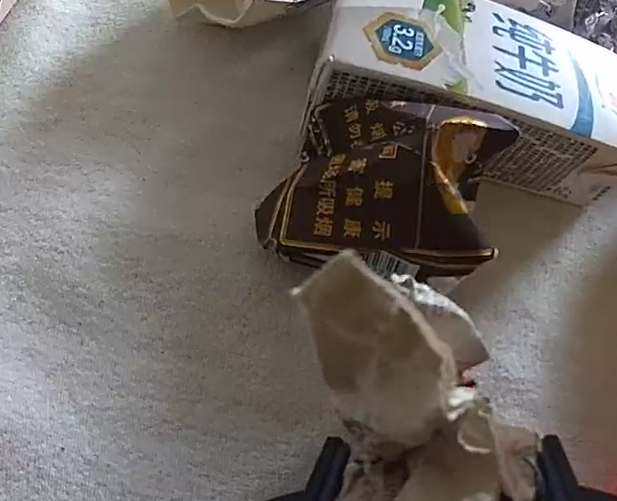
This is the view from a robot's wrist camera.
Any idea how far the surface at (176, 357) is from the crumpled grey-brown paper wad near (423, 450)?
Best guess: 72 millimetres.

